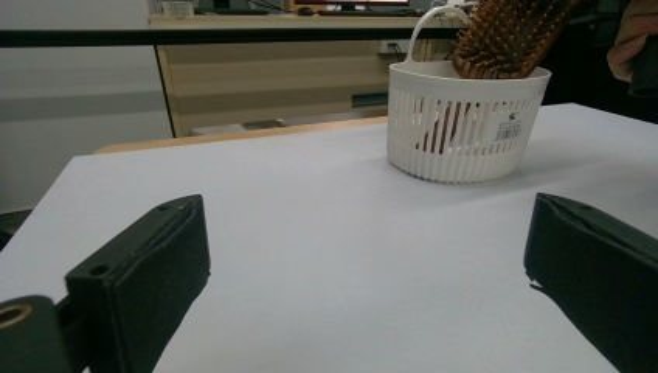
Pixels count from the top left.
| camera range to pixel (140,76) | 1.222 meters |
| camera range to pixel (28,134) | 1.160 meters |
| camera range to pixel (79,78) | 1.151 meters |
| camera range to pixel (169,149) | 0.410 meters |
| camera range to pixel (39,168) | 1.216 meters |
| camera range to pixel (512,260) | 0.234 meters |
